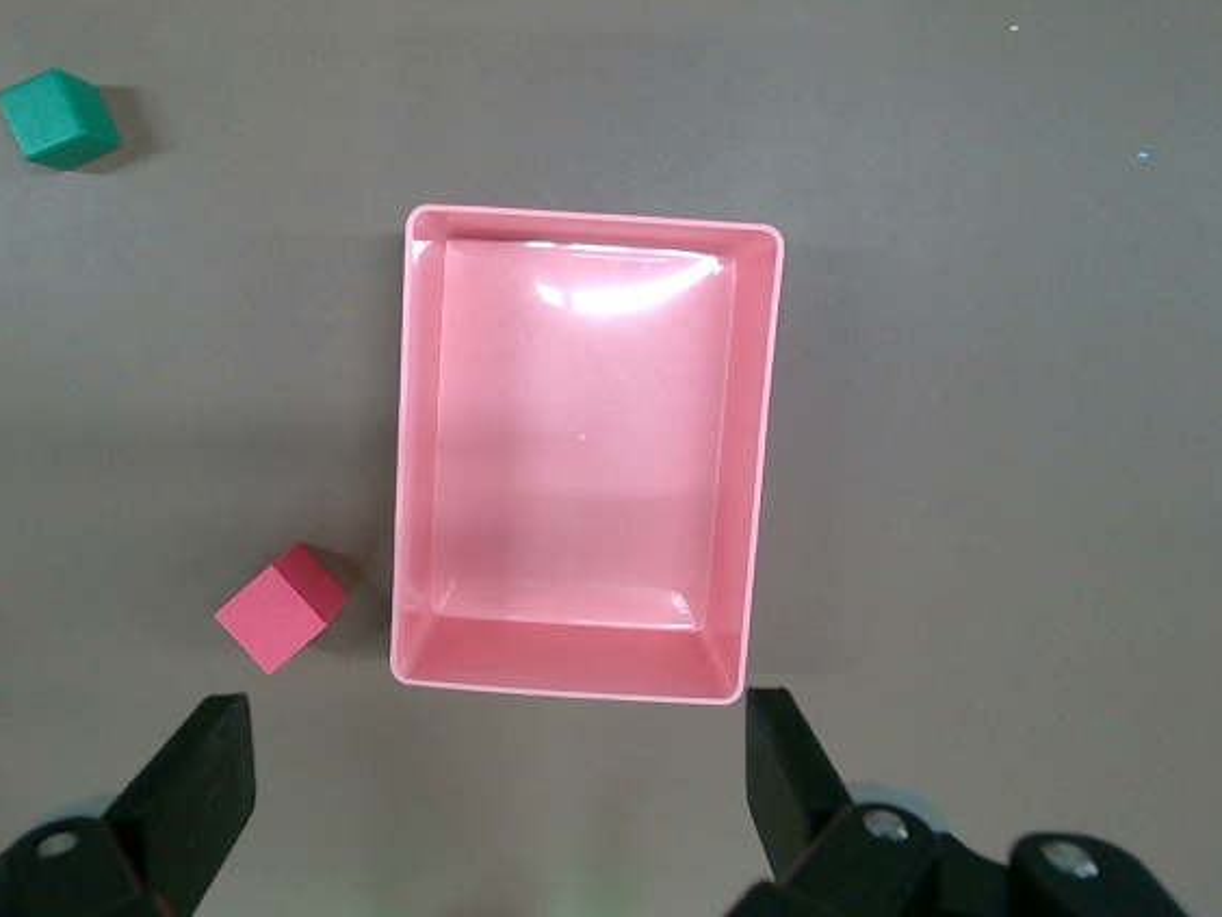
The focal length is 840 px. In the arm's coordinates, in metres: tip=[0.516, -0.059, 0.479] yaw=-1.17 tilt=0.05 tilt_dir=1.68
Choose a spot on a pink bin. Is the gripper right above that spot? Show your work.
Pink bin: pixel (421, 441)
Where the gripper would land: (563, 414)
Gap right in the picture ≈ -0.100 m
Gap up in the picture ≈ -0.014 m
Picture right, in the arm's axes = (cos(yaw), sin(yaw)) = (cos(-1.17), sin(-1.17)) = (0.390, -0.921)
Picture up, in the arm's axes = (-sin(yaw), cos(yaw)) = (0.921, 0.390)
Move = gap right * picture right + gap up * picture up = -0.100 * (0.390, -0.921) + (-0.014) * (0.921, 0.390) = (-0.052, 0.087) m
Target = tip + move = (0.516, -0.059) + (-0.052, 0.087) = (0.464, 0.028) m
Distance to move = sqrt((-0.052)^2 + 0.087^2) = 0.101 m
Lined up (within 0.02 m)? 0.101 >= 0.02, so no
